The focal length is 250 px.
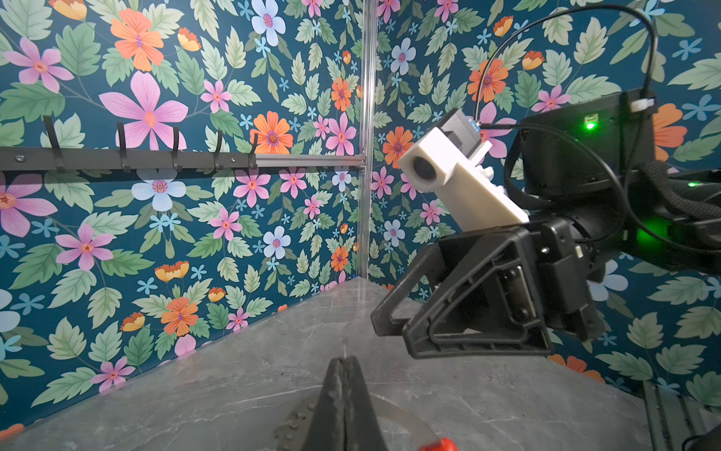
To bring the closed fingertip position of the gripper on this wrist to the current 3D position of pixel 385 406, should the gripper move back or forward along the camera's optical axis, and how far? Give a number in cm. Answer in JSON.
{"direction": "back", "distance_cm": 2.6}

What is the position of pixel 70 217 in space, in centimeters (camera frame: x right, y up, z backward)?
(-46.6, 1.8, -42.4)

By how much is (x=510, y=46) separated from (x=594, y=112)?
0.542 meters

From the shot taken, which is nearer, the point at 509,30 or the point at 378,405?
the point at 378,405

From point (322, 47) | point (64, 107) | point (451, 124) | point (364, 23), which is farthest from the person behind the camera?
point (364, 23)

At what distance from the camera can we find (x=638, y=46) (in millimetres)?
443

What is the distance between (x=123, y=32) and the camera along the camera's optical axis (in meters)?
0.426

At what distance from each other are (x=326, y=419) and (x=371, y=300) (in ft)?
2.396

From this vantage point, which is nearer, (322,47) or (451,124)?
(451,124)

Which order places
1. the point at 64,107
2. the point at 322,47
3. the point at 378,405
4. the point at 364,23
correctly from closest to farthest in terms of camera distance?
the point at 378,405 < the point at 64,107 < the point at 322,47 < the point at 364,23

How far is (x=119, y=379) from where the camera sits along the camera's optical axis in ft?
1.649

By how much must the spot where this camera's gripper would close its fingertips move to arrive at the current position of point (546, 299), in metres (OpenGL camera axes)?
(0.114, 0.013, -0.048)

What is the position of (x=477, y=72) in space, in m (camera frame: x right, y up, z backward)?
(0.327, 0.360, -0.622)

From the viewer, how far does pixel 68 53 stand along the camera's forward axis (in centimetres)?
38.8

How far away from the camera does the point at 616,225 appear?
182 millimetres

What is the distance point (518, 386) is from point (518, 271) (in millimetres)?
498

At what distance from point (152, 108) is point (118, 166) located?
0.123 metres

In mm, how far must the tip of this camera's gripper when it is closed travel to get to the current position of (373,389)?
438

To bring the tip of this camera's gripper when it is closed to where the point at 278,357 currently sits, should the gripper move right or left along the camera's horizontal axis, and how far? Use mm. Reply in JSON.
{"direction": "left", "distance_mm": 147}

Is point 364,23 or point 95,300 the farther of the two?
point 364,23

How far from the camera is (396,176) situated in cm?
83.3

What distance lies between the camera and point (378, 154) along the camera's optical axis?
87.6 centimetres

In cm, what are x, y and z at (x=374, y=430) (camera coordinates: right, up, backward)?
(0.7, -4.8, -6.4)

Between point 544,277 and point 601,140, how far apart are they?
110 millimetres

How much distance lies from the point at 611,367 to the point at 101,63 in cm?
110.9

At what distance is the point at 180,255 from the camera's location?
1.804ft

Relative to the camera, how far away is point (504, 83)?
587 mm
